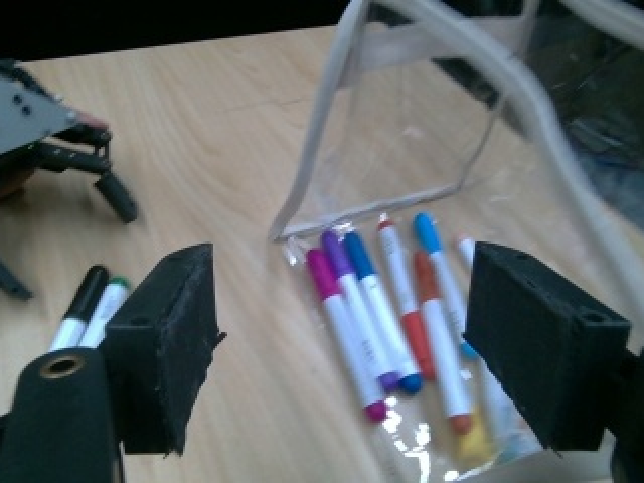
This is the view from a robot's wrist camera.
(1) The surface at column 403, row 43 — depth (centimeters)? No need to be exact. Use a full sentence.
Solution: The surface at column 403, row 43 is at a depth of 32 cm.
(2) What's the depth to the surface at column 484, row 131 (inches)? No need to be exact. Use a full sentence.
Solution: Along the camera's viewing axis, the surface at column 484, row 131 is 15 in out.
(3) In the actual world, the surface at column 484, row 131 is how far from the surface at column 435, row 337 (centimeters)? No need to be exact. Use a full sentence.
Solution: The vector from the surface at column 484, row 131 to the surface at column 435, row 337 has a length of 19 cm.
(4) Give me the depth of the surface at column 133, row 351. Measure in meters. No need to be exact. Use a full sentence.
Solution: The surface at column 133, row 351 lies at roughly 0.07 m from the camera.
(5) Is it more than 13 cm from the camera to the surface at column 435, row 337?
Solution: Yes.
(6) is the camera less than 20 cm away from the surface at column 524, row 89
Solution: Yes.
